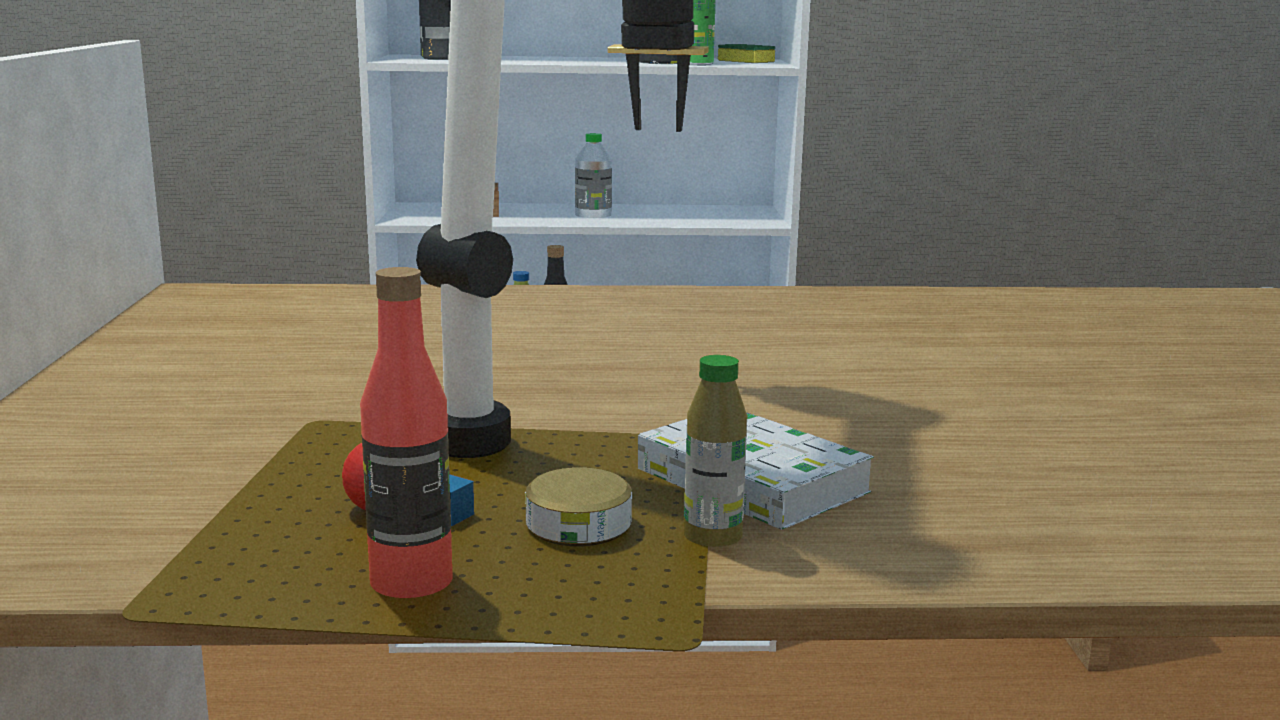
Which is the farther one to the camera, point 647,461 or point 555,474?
point 647,461

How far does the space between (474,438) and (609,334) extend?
0.44 m

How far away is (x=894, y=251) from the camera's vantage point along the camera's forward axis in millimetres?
4059

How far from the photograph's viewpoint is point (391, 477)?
2.805 feet

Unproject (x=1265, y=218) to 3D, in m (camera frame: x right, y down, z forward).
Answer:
(2.056, -0.465, 4.068)

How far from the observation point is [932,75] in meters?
3.90

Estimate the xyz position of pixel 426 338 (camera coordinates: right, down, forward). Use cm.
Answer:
(-26.1, -2.6, 151.5)

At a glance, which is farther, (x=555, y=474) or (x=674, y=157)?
(x=674, y=157)

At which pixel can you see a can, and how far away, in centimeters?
[578, 506], 95.5 centimeters

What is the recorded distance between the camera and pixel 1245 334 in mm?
1587

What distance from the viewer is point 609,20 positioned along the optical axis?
229.6 cm

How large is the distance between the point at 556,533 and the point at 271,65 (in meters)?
3.23

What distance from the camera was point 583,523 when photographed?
956 mm

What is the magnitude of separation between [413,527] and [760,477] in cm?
30.0

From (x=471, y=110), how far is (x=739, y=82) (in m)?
1.35

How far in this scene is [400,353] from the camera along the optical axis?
0.84m

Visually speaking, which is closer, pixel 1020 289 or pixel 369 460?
pixel 369 460

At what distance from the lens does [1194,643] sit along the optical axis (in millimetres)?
2489
